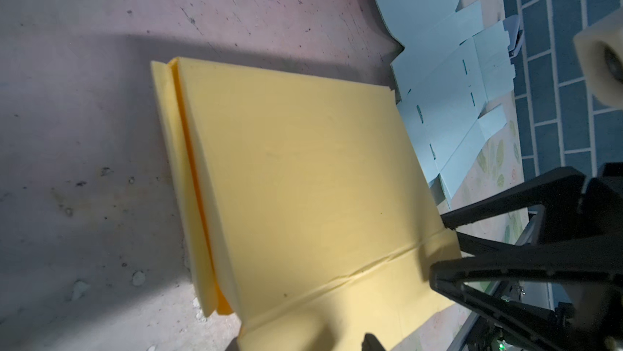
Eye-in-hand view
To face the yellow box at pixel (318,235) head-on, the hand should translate 8 mm to the right and 27 mm up.
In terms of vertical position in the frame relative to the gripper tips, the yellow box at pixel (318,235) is further up.
